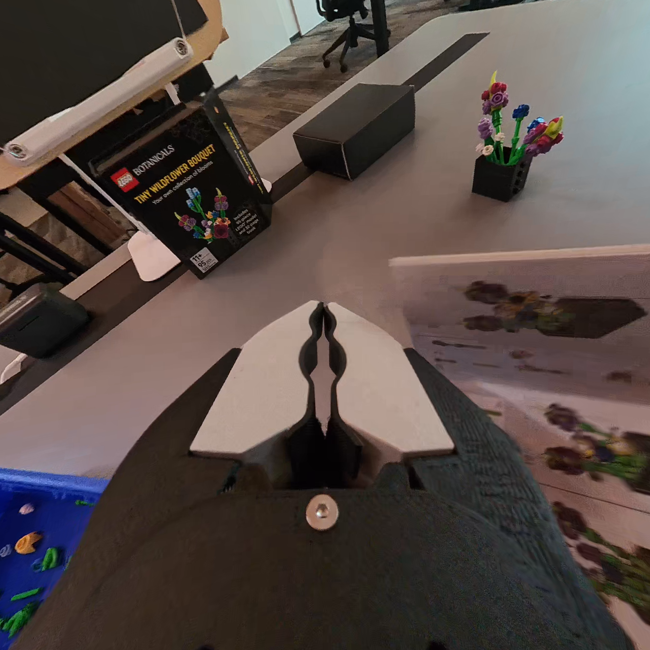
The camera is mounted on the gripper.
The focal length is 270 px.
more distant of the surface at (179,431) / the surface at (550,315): the surface at (550,315)
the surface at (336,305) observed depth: 0.121 meters
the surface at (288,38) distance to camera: 3.750 meters
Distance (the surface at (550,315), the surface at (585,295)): 0.015 meters
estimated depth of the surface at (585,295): 0.105 meters
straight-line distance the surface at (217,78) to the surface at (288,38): 1.167 meters
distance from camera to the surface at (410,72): 0.457 meters
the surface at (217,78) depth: 3.586 meters
